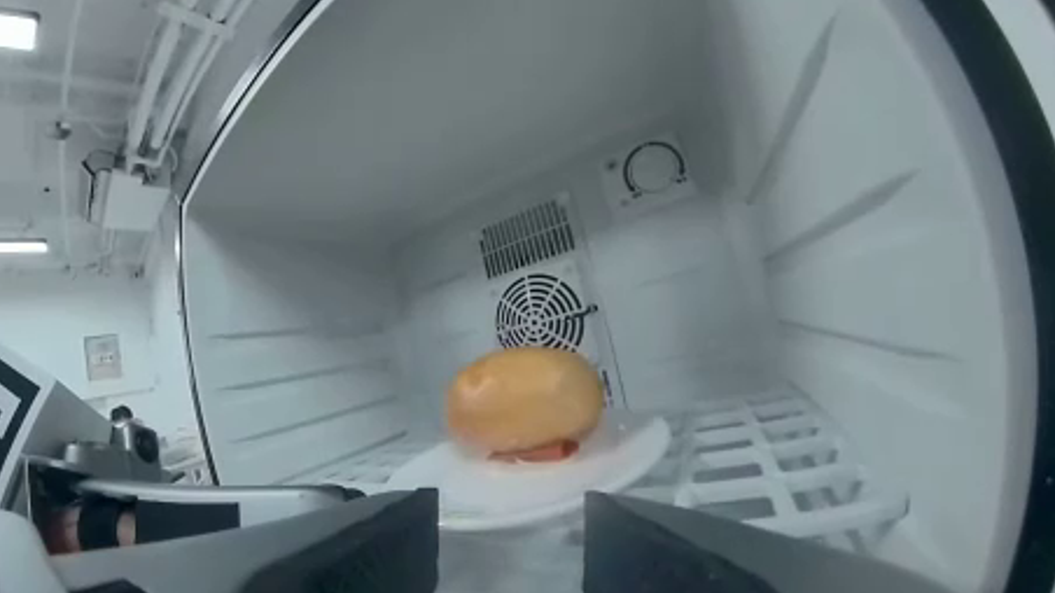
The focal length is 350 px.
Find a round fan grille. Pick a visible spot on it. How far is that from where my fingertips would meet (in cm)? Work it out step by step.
Where the fingertips would meet: pixel (491, 482), depth ≈ 10.7 cm
Round fan grille: pixel (540, 309), depth ≈ 29.3 cm
Forward = object depth - fingertip depth = 29.3 - 10.7 = 18.6 cm
Right of the fingertips ≈ 3.0 cm
Down from the fingertips ≈ -5.9 cm
Distance = √(forward² + right² + down²) = √(18.6² + 3.0² + (-5.9)²) = 19.7 cm
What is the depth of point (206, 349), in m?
0.214
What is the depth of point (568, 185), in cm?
28.0
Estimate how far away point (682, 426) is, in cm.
19.8
